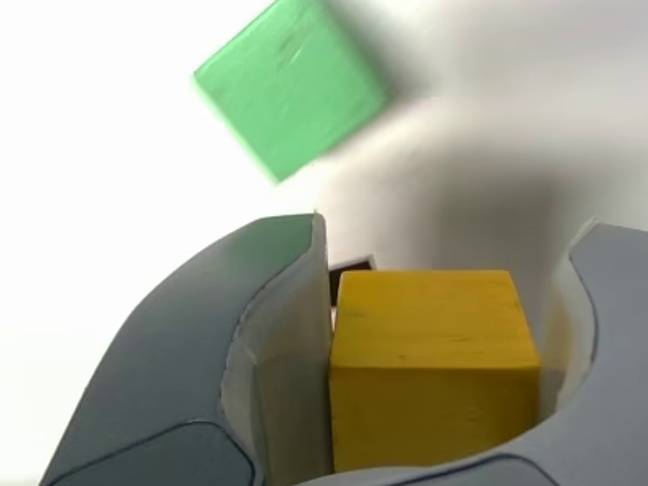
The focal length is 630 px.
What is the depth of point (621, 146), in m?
0.211
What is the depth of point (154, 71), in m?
0.213
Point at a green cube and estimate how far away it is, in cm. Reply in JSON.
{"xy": [293, 84], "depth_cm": 17.1}
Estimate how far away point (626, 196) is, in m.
0.219
